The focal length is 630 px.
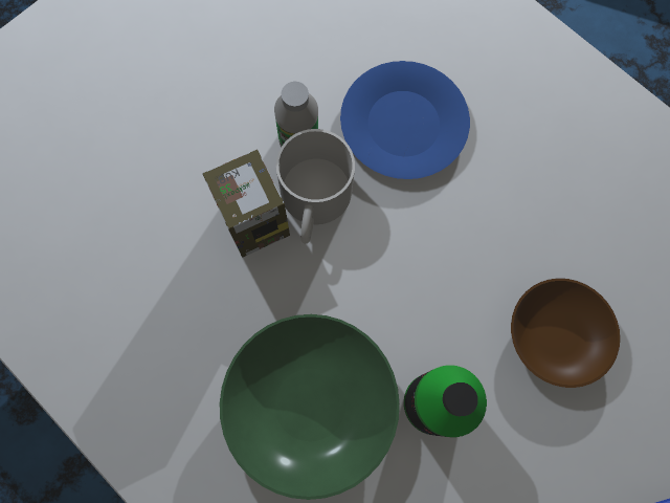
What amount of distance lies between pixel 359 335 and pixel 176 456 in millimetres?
241

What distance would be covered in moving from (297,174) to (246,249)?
0.118 meters

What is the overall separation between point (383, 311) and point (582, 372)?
23.4cm

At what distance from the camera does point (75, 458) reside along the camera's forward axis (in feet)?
4.178

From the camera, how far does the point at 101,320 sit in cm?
72.8

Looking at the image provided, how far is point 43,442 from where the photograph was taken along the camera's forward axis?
1.280 m

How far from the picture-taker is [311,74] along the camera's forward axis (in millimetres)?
817

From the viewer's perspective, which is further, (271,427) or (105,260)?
(105,260)

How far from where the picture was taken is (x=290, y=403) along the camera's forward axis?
27.69 inches

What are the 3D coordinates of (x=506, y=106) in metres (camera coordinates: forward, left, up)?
(0.810, -0.221, 0.187)

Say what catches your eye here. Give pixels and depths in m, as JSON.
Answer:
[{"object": "bowl", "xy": [309, 407], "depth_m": 0.703}, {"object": "plate", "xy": [405, 119], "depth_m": 0.798}, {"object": "mug", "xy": [315, 177], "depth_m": 0.775}, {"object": "bottle", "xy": [295, 111], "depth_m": 0.691}]

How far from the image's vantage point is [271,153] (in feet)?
2.581

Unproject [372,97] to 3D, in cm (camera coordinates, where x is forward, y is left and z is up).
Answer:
(80.1, -4.7, 19.6)

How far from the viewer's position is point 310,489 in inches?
25.56

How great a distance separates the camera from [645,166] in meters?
0.792

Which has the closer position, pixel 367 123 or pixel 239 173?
pixel 239 173

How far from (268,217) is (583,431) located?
1.395 feet

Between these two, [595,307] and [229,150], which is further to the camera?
[229,150]
